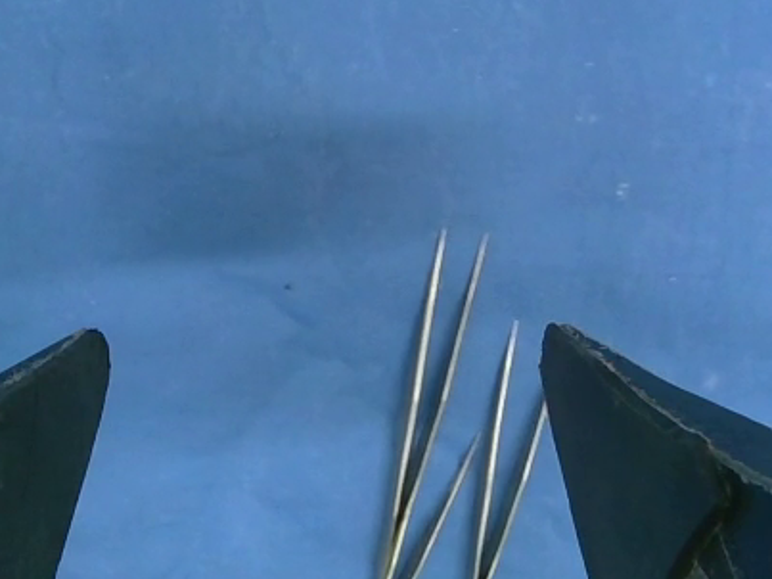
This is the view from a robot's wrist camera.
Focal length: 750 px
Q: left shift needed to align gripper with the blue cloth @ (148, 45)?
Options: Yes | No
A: Yes
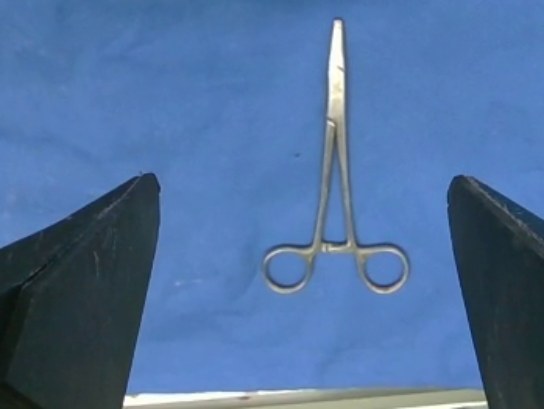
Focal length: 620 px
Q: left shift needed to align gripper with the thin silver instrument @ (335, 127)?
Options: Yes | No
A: No
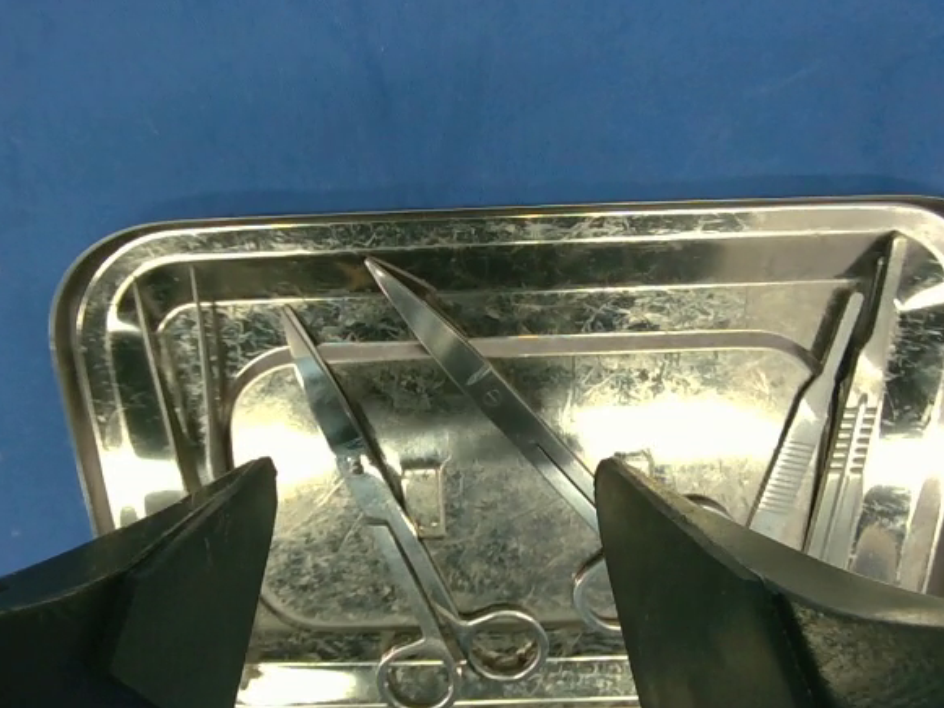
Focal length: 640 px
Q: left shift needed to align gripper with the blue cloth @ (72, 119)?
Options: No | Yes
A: Yes
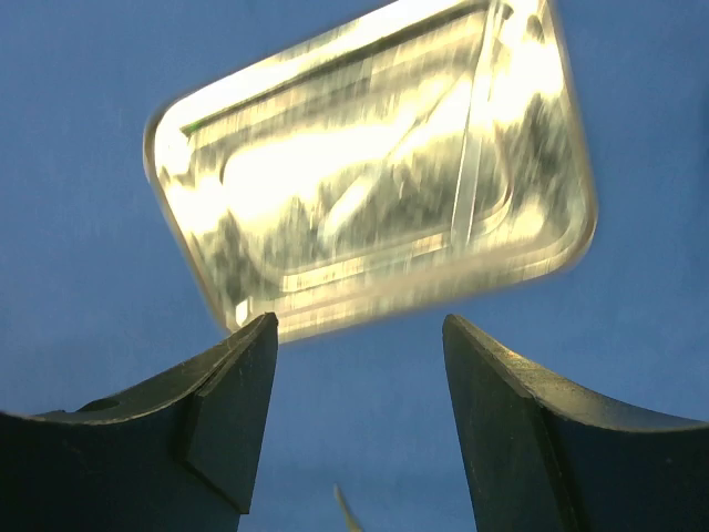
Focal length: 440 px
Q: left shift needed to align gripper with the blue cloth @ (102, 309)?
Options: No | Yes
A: Yes
